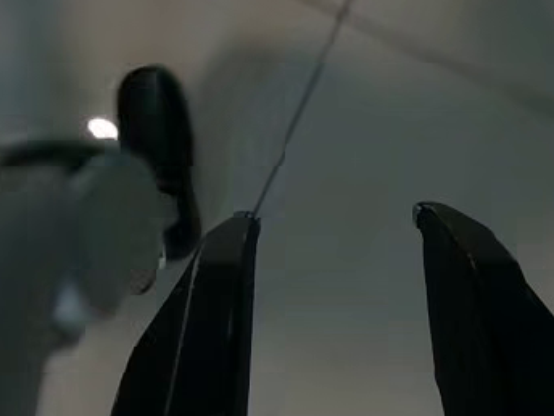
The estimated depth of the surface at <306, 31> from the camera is 646 millimetres.
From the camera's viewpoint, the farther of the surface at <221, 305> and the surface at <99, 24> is the surface at <99, 24>.
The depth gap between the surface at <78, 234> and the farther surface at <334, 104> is 342 millimetres.
